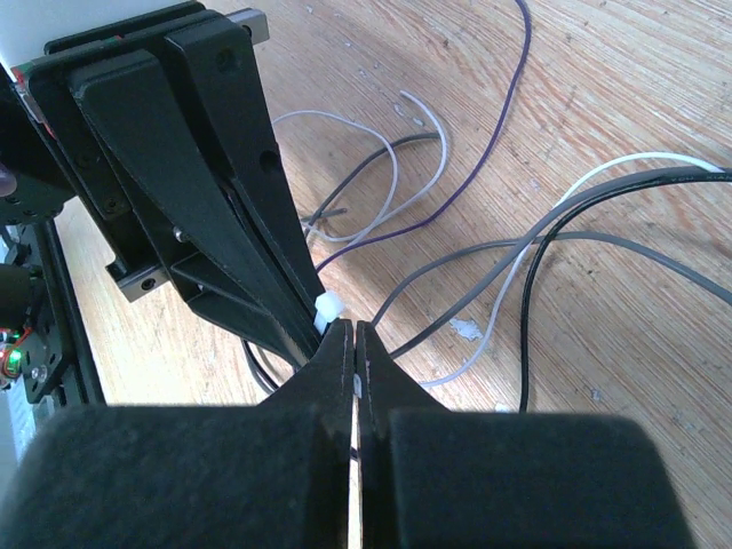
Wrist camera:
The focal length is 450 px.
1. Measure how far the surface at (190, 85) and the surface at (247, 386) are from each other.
Approx. 17.8 cm
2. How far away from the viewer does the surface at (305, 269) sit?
Approx. 15.0 cm
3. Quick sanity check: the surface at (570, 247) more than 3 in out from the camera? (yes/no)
Yes
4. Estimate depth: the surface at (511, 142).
Approx. 19.4 cm
